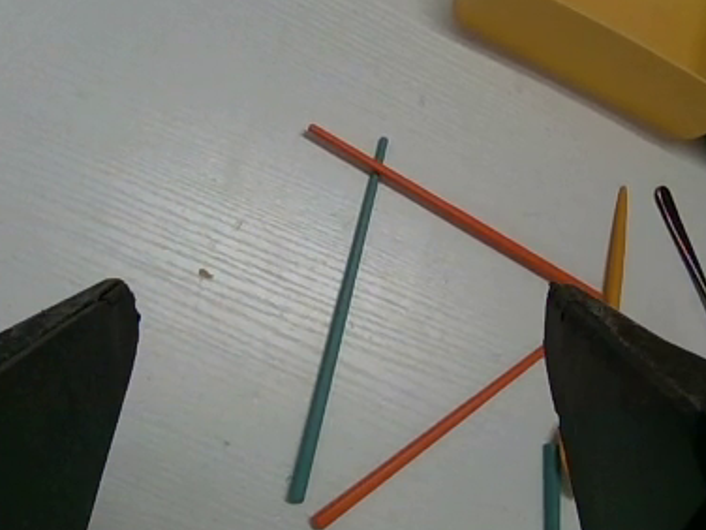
Operator: Which one is more in the foreground, point (556, 124) or point (186, 66)?
Robot: point (186, 66)
Operator: Which one is more in the foreground, point (643, 371) or point (275, 446)?
Robot: point (643, 371)
Operator: What's the distance between point (414, 46) and point (382, 108)?
Robot: 44 mm
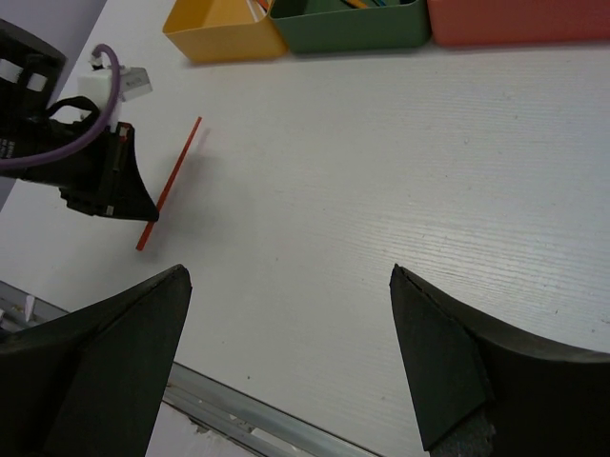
Operator: Which one is more in the foreground, point (364, 432) or point (307, 23)?
Robot: point (364, 432)
Operator: Which one is more in the foreground, point (437, 87) or point (30, 170)?
Robot: point (30, 170)
Operator: What's the distance between point (364, 432) and point (593, 274)?
Robot: 215 mm
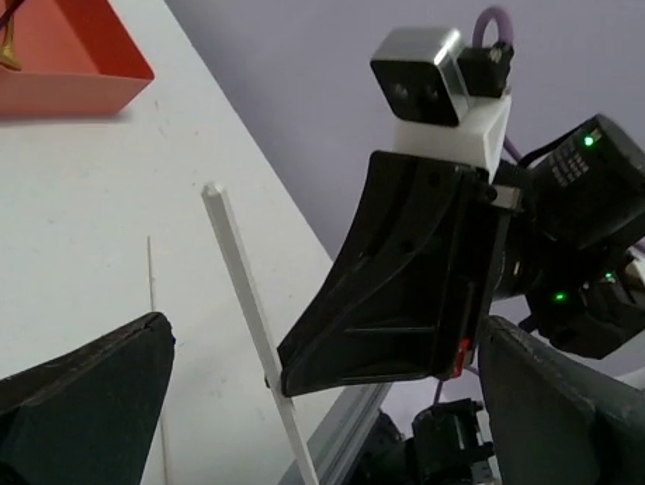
Operator: Which one is more in the foreground, point (437, 93) or point (415, 463)?
Robot: point (437, 93)
Operator: Which one is more in the foreground, point (308, 127) or point (80, 305)?
Robot: point (80, 305)
Operator: What's the distance between point (415, 463) and point (9, 118)?
Robot: 493 mm
